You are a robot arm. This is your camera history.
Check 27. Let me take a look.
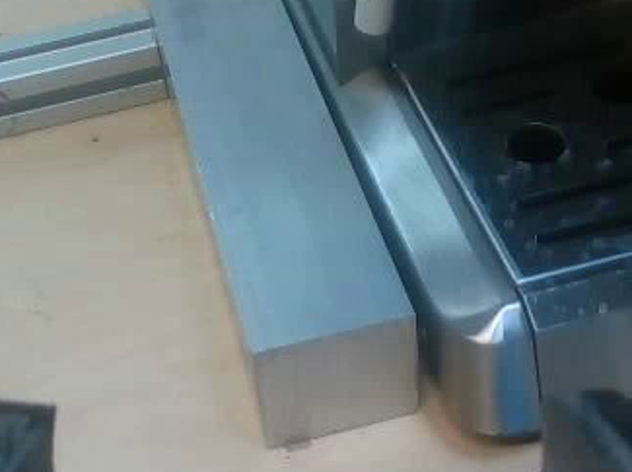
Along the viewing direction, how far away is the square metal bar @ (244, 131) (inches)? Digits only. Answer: 16.0
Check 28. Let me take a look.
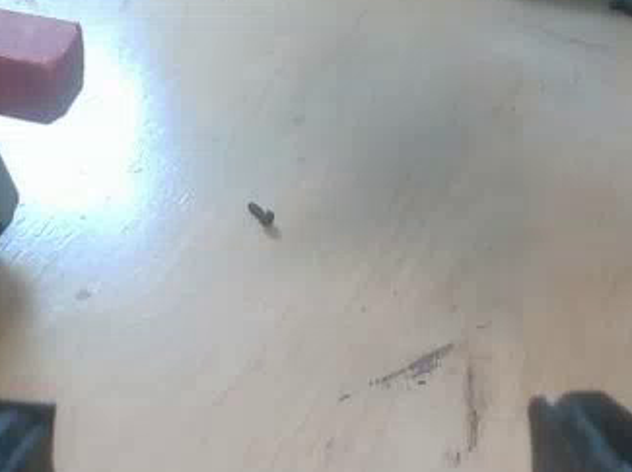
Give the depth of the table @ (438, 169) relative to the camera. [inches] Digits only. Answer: 19.1
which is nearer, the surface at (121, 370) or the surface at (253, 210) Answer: surface at (121, 370)
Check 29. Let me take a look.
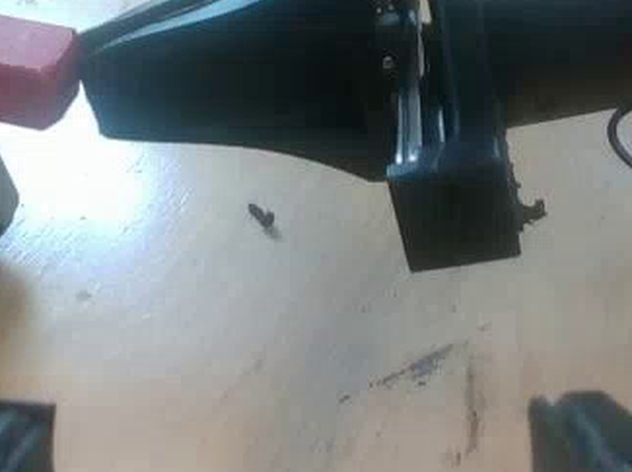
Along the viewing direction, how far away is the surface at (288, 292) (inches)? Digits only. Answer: 16.7
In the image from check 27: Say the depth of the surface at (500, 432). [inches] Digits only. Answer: 14.3
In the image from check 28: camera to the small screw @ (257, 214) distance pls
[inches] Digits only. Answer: 17.9
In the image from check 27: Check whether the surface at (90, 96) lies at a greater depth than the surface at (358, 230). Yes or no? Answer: Yes
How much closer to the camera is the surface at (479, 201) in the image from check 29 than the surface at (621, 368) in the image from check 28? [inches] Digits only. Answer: 7.9
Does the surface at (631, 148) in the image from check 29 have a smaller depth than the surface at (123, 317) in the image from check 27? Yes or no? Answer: No
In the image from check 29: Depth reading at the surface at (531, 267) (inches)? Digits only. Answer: 17.3
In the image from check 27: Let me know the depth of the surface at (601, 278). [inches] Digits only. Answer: 13.7
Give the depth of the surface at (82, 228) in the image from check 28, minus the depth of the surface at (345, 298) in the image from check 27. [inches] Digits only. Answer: 3.6
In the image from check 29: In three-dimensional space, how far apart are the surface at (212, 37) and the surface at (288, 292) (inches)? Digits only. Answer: 7.4
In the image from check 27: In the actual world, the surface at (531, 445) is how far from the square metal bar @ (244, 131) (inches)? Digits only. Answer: 5.6
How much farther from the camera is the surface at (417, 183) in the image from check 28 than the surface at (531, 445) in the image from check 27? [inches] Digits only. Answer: 4.0
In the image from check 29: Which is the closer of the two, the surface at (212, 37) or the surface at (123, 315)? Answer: surface at (212, 37)
